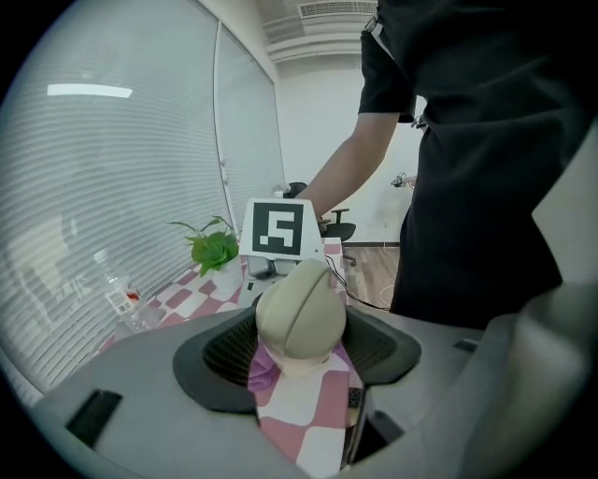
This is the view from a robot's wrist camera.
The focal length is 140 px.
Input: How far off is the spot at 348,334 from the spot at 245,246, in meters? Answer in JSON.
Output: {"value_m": 0.123}
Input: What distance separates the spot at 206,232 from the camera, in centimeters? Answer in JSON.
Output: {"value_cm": 62.3}
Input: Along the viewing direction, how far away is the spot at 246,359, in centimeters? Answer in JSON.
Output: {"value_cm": 6.5}
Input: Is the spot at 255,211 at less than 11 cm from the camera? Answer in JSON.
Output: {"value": false}
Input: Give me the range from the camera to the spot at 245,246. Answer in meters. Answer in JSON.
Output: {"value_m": 0.144}
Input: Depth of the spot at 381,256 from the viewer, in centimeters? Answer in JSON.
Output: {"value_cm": 186.0}
